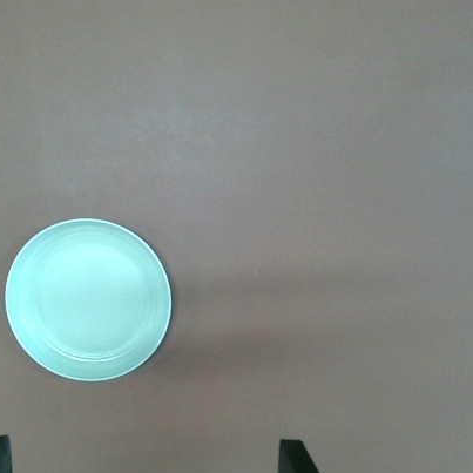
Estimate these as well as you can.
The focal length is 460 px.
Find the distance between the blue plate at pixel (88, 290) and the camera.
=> Looks like 56.3 centimeters.
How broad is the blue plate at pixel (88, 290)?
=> Roughly 19.8 centimeters.
